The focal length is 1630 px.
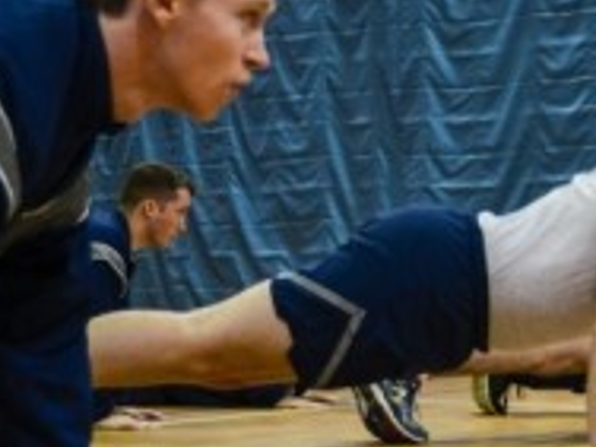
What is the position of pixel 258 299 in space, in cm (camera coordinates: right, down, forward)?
(-9, 17, 372)

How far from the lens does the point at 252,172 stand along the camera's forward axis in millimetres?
10681

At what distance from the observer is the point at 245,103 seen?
10687mm

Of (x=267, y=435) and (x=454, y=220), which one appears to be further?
(x=267, y=435)

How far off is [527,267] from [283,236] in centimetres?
694

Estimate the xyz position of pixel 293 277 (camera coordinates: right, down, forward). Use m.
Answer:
(-0.01, 0.12, 3.71)

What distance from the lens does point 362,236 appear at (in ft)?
12.2

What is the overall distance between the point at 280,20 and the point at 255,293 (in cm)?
716

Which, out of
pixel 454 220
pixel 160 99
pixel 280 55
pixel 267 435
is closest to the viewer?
pixel 160 99

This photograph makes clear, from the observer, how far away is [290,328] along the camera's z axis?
367 cm

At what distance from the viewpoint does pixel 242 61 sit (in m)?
2.14

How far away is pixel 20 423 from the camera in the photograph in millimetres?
2281

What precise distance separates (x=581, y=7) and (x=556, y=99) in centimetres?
57

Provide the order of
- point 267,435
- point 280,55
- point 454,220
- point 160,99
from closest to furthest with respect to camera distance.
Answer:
1. point 160,99
2. point 454,220
3. point 267,435
4. point 280,55

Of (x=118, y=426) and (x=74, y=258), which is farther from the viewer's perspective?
(x=118, y=426)

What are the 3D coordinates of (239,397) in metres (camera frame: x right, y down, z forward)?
(-0.26, 0.77, 7.18)

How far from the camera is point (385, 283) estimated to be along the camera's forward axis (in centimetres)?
361

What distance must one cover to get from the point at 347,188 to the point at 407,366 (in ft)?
22.0

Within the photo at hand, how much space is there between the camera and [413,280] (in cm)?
362

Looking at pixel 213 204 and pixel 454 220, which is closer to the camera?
pixel 454 220

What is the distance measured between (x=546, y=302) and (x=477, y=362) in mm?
1571

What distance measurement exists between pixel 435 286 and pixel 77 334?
4.65ft

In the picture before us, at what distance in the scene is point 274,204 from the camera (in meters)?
10.6
